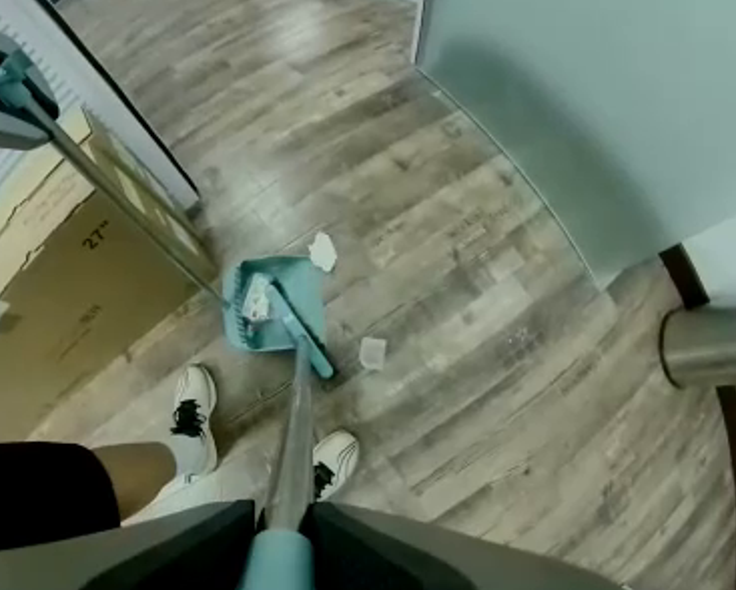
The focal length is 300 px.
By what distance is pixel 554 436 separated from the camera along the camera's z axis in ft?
2.346

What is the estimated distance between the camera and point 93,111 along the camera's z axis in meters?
0.411

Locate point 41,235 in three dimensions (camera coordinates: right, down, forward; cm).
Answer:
(-48.2, -12.3, 29.7)

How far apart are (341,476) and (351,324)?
1.189ft

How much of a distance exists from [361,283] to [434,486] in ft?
1.745

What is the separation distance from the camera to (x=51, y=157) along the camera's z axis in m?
0.332

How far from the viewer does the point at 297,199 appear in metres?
0.834

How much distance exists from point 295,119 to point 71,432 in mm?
1254

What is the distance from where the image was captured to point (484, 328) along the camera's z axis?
77.3cm

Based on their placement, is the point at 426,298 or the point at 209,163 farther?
the point at 209,163

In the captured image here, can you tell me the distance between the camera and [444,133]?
3.061ft

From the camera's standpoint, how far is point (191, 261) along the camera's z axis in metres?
0.634

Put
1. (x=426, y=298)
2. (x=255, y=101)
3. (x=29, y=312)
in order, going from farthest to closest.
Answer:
(x=255, y=101) → (x=426, y=298) → (x=29, y=312)

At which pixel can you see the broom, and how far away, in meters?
(293,322), 0.670 meters

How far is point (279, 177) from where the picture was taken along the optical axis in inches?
33.53

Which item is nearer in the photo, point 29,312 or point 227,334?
point 29,312

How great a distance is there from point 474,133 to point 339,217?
1.718 ft

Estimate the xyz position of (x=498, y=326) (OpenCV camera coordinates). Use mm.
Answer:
(333, 70, 778)
